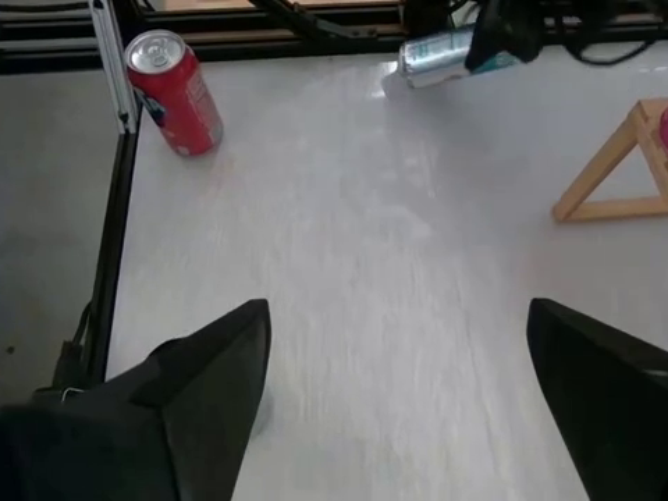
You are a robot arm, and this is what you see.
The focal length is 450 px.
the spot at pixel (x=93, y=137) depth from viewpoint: 61 in
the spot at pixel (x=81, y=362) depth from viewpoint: 16 in
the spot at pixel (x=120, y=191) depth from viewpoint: 20 in
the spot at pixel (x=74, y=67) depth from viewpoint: 23 in
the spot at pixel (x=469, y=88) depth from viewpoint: 22 in
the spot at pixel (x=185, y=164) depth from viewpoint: 20 in
